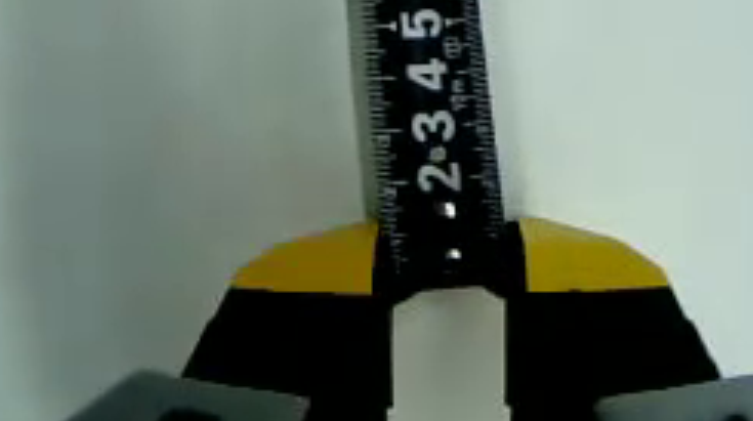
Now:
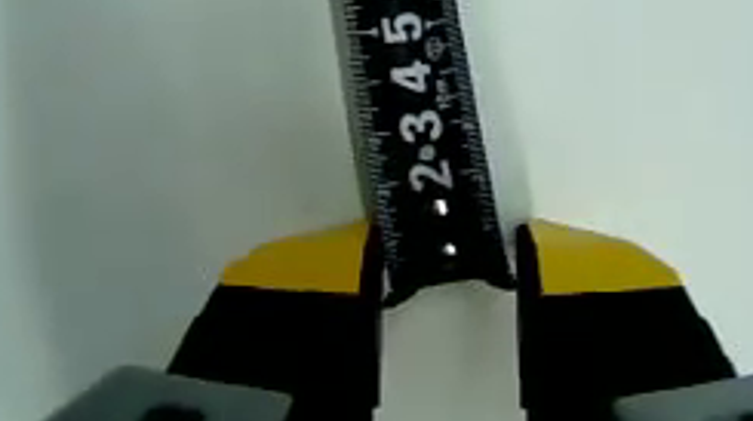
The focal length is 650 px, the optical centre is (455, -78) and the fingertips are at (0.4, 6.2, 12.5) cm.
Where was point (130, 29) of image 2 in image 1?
[138, 30]
